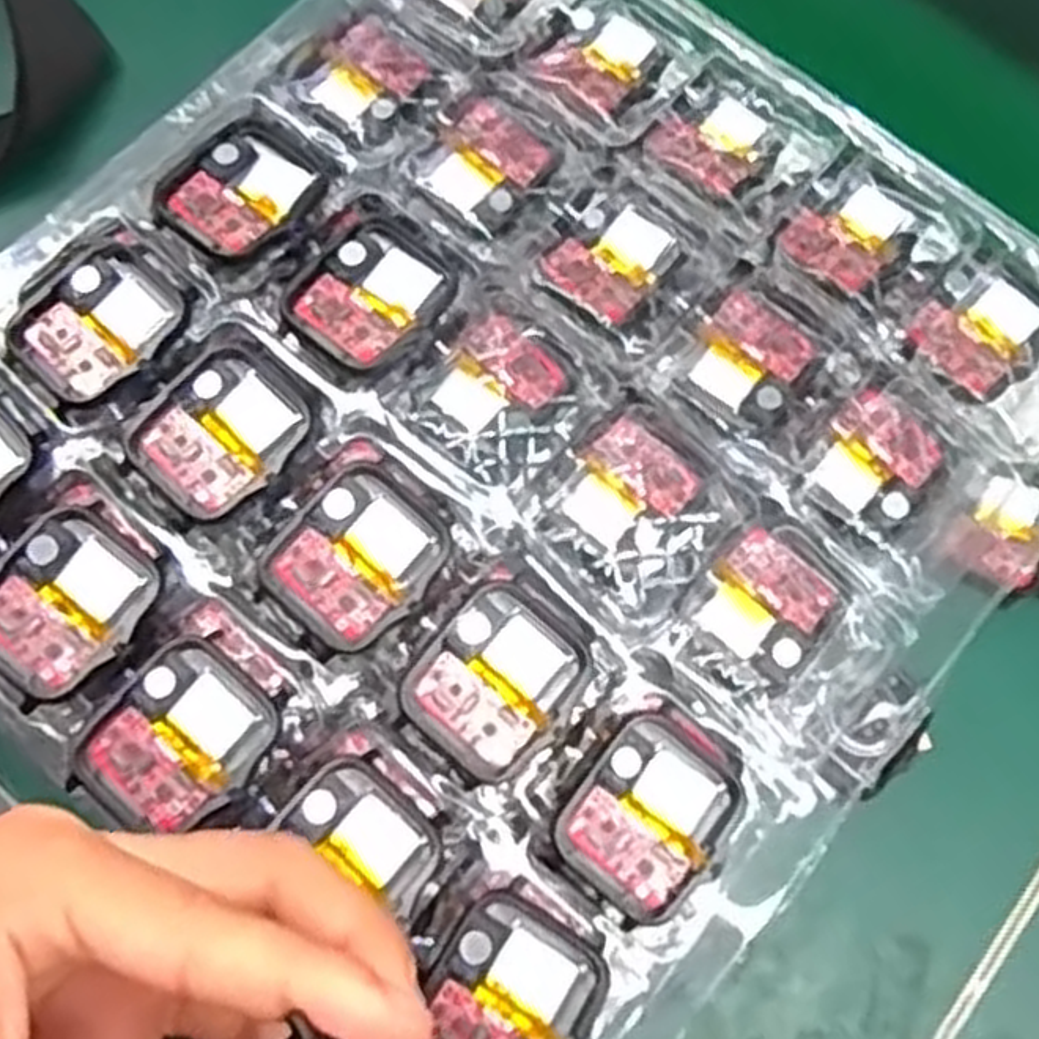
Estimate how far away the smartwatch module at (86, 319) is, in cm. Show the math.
Edge pixels: (31, 378), (157, 265)
Actual size ≈ 4.7 cm
Apparent size = √((157 - 31)² + (378 - 265)²) = 169 px
Focal length ≈ 1120 px
Distance from the camera = focal length × actual size / apparent size = 1120 × 4.7 / 169 = 31.1 cm
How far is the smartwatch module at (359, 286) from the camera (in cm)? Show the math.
Edge pixels: (419, 232), (323, 356)
Actual size ≈ 4.4 cm
Apparent size = √((419 - 323)² + (356 - 232)²) = 157 px
Distance from the camera = focal length × actual size / apparent size = 1120 × 4.4 / 157 = 31.4 cm
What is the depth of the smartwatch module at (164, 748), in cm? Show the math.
Edge pixels: (241, 675), (117, 821)
Actual size ≈ 4.6 cm
Apparent size = √((241 - 117)² + (821 - 675)²) = 192 px
Distance from the camera = focal length × actual size / apparent size = 1120 × 4.6 / 192 = 26.8 cm
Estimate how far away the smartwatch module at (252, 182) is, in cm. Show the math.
Edge pixels: (292, 142), (191, 245)
Actual size ≈ 4.2 cm
Apparent size = √((292 - 191)² + (245 - 142)²) = 144 px
Distance from the camera = focal length × actual size / apparent size = 1120 × 4.2 / 144 = 32.7 cm
